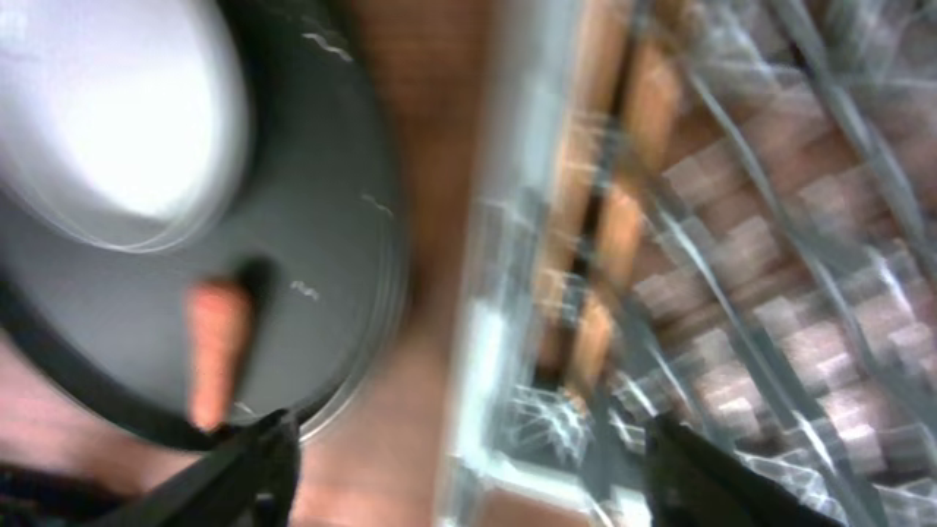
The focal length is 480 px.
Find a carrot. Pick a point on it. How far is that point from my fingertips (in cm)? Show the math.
Where the fingertips would meet: pixel (463, 436), depth ≈ 9.5 cm
Carrot: pixel (220, 302), depth ≈ 28.2 cm
Forward = object depth − fingertip depth = 28.2 − 9.5 = 18.7 cm
Right of the fingertips ≈ -14.5 cm
Down from the fingertips ≈ -1.1 cm
Distance = √(forward² + right² + down²) = √(18.7² + (-14.5)² + (-1.1)²) = 23.7 cm
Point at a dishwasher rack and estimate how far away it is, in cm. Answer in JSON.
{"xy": [772, 319], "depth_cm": 22.6}
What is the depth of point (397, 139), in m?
0.252
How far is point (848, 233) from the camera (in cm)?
20.7
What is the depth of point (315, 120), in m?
0.258
